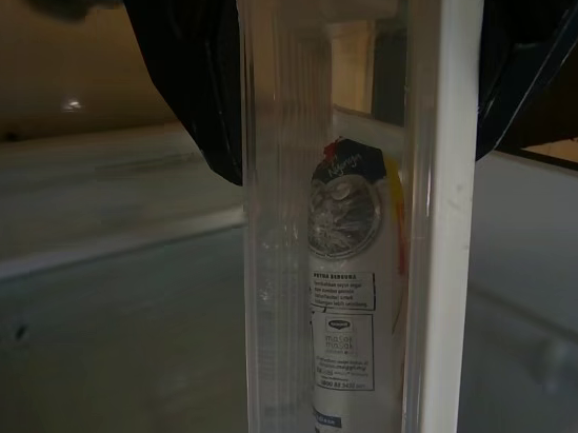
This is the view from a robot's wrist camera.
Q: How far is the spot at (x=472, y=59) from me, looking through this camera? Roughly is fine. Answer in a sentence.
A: The estimated depth of the spot at (x=472, y=59) from the camera is 7 centimetres.
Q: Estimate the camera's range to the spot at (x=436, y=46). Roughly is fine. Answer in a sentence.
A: From where the picture was taken, the spot at (x=436, y=46) is about 7 centimetres away.
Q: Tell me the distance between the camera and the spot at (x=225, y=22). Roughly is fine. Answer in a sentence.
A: Seen from the camera, the spot at (x=225, y=22) lies at a depth of 7 centimetres.
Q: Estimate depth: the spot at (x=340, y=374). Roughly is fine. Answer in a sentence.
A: Measured from the camera, the spot at (x=340, y=374) is 12 centimetres away.
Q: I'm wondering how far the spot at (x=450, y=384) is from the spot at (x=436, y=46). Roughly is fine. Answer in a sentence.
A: A string stretched from the spot at (x=436, y=46) to the spot at (x=450, y=384) would measure 7 centimetres.
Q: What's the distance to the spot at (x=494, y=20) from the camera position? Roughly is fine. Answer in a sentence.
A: The range from the camera to the spot at (x=494, y=20) is 7 centimetres.
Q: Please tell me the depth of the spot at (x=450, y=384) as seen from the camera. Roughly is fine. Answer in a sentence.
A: The spot at (x=450, y=384) appears at a camera distance of 9 centimetres.
